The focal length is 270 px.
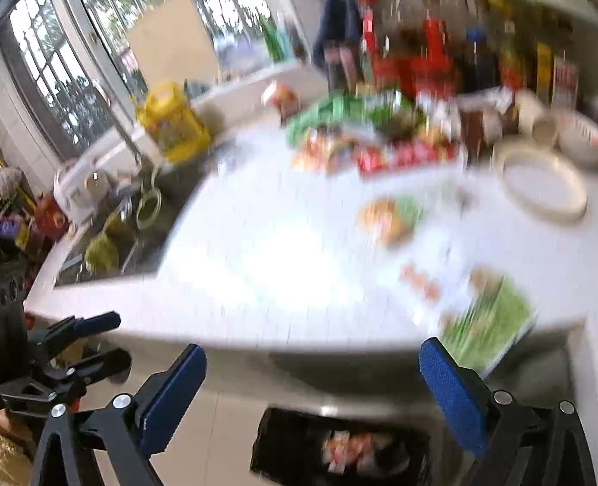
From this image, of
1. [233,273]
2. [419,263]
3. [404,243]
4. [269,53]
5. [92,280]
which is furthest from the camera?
[269,53]

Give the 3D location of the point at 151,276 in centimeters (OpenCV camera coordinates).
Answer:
(-22.4, 4.6, 35.6)

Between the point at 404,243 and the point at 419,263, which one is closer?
the point at 419,263

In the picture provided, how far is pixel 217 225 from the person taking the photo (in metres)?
0.374

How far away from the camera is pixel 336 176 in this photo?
1.180ft

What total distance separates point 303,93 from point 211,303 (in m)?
0.551

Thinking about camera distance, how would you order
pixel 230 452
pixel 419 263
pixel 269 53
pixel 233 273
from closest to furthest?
pixel 419 263 → pixel 233 273 → pixel 269 53 → pixel 230 452

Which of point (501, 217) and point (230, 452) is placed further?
point (230, 452)

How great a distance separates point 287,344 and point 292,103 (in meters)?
0.520

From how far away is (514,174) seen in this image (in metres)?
0.257

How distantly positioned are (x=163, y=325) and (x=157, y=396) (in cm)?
25.1

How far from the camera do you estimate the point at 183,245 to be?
1.234 feet

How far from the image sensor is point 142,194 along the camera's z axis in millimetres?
720

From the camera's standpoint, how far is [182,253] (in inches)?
14.29

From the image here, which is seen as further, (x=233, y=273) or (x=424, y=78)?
(x=424, y=78)

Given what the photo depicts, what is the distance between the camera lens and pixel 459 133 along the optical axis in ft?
0.911

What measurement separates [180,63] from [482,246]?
91.5cm

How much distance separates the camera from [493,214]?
23.3cm

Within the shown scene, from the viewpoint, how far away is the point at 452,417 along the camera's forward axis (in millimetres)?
65

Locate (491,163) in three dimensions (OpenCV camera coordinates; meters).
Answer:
(0.261, -0.118, 0.283)

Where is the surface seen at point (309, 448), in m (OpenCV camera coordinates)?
(0.024, 0.617, 0.623)

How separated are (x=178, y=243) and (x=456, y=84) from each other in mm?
558

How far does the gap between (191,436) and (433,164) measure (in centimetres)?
127.3
